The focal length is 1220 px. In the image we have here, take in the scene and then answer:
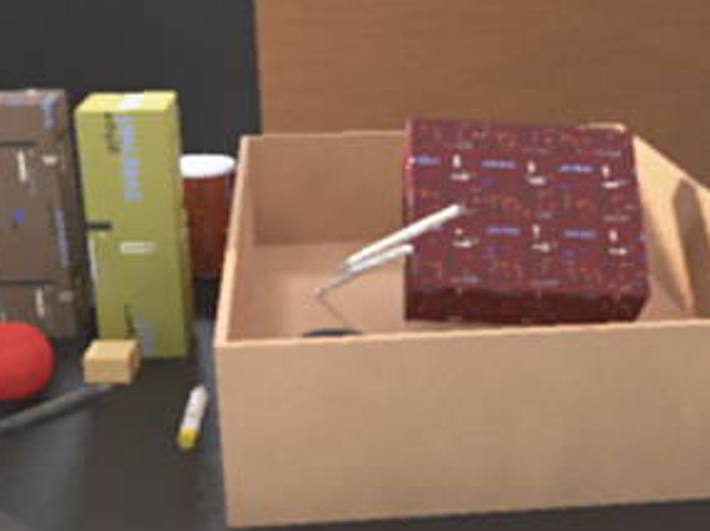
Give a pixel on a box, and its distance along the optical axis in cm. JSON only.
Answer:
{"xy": [31, 209], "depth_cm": 103.7}

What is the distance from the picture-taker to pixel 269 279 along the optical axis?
1204mm

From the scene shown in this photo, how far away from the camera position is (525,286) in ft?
3.23

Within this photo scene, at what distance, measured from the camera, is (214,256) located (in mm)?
1206

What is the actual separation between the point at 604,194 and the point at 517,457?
359 millimetres

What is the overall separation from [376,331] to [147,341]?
0.19 meters

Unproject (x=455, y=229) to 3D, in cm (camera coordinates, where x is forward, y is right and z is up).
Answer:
(100.8, 8.3, 3.0)

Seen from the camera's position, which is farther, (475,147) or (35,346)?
(475,147)

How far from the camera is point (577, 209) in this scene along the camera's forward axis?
1.03 m

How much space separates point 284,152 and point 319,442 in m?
0.60

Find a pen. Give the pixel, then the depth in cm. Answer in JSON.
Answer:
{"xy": [50, 410], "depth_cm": 90.9}

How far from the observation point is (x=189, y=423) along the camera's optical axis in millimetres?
868

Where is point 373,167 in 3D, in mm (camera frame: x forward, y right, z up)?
(1294, 20, 103)

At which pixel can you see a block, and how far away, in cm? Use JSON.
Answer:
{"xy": [112, 361], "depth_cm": 96.6}

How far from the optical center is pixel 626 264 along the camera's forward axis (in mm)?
1003

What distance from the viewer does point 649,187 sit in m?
1.18

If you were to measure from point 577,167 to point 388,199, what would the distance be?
30.1cm

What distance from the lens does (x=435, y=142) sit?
104.9cm
